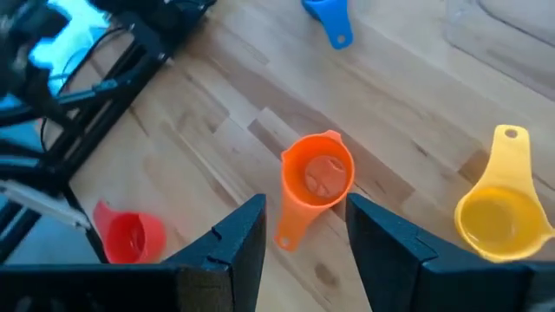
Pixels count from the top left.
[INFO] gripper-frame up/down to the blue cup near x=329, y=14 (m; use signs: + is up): 0.10
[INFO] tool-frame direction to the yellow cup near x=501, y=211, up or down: down
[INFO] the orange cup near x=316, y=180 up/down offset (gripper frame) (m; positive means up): -0.11
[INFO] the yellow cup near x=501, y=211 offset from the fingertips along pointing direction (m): 0.16
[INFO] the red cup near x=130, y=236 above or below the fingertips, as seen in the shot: below
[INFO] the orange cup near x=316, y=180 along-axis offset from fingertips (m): 0.24
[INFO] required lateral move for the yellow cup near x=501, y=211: right
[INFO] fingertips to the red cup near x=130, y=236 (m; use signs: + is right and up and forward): [-0.24, -0.21, 0.26]
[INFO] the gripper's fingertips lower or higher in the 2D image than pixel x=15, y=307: higher
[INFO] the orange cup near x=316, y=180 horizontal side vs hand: right
